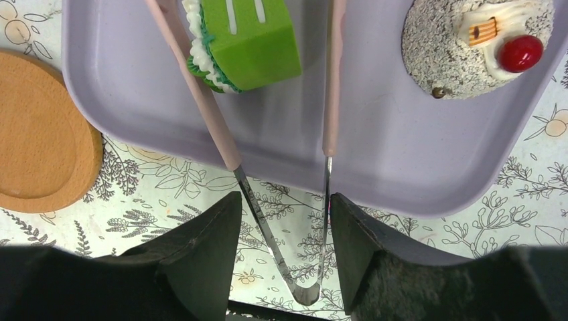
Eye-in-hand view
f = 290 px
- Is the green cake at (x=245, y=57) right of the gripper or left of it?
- Left.
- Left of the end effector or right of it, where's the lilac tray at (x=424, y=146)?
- Right.
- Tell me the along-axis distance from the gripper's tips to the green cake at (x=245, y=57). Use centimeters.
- About 1.2 centimeters.
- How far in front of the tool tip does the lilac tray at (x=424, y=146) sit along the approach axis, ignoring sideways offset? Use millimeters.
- About 26 millimeters.
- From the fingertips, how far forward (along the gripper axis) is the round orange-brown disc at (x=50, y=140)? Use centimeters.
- About 2.6 centimeters.
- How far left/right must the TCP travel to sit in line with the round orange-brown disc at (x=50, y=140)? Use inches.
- 5.0 inches left.
